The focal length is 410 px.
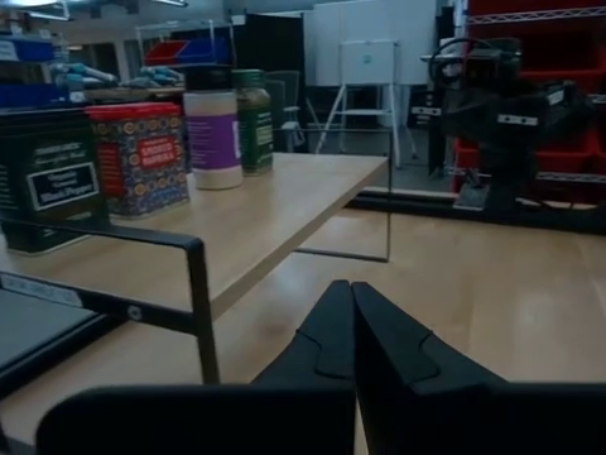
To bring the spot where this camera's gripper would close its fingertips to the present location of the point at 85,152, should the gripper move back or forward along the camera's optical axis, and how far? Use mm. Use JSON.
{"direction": "forward", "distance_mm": 163}

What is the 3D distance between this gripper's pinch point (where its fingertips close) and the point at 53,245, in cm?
23.4

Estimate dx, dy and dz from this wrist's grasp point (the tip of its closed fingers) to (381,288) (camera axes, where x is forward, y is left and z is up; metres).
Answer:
(0.401, -0.085, -0.057)

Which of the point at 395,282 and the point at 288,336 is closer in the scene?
the point at 288,336

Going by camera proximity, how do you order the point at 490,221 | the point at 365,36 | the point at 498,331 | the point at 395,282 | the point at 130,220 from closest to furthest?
the point at 130,220 < the point at 498,331 < the point at 395,282 < the point at 490,221 < the point at 365,36

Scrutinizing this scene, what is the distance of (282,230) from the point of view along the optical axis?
286 mm

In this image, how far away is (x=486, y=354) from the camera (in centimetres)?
37.7

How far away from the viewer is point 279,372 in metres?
0.061

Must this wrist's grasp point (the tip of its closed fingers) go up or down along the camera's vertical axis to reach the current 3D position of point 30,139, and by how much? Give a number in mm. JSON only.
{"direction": "up", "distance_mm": 71}

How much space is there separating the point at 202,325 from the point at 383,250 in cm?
46.6

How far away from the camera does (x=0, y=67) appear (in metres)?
4.657

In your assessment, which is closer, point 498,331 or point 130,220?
point 130,220

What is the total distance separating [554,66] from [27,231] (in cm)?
222.3

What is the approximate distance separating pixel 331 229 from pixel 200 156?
1.232 ft

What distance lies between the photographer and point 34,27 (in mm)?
4753

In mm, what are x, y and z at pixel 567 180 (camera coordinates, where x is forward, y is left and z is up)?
(1877, -1253, 224)

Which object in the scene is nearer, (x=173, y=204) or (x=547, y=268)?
(x=173, y=204)

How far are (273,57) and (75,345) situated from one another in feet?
13.503

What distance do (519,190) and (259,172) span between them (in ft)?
1.604

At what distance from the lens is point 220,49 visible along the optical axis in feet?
15.106

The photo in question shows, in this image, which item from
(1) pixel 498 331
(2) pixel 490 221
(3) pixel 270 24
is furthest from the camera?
(3) pixel 270 24

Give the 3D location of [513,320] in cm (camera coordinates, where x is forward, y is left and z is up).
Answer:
(42.5, -22.5, -9.9)

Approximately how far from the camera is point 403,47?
15.303 ft

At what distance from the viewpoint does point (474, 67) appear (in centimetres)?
54.7

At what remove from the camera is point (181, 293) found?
203 millimetres

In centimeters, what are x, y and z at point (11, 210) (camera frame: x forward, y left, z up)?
(24.5, 17.1, 1.0)

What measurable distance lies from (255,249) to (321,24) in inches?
206.79
